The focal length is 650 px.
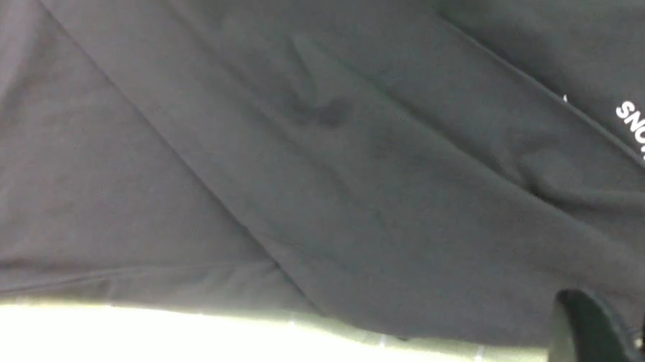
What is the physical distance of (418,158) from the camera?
358 mm

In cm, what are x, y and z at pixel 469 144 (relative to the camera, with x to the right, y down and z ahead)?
(8.2, -2.1, 35.7)

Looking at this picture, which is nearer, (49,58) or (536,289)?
(536,289)

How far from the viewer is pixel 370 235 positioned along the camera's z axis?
35.1 cm

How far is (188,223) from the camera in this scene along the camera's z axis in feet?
1.206

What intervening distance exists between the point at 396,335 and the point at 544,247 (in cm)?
9.2

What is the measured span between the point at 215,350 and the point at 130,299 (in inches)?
2.13

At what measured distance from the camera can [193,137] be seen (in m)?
0.379

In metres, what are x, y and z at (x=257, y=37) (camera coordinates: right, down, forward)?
(-0.038, -0.085, 0.389)

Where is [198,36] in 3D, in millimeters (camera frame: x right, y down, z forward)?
(-73, -86, 395)

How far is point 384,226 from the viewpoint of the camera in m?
0.351

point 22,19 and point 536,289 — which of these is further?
point 22,19

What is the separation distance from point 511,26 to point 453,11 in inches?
1.38

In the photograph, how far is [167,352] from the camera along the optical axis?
356 millimetres

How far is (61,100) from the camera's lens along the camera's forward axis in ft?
1.305

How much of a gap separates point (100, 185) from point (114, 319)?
0.245 feet

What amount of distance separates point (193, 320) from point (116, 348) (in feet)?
0.141

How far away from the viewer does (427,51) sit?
0.372 meters

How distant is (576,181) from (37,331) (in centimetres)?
30.2

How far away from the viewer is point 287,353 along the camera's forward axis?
1.136 feet
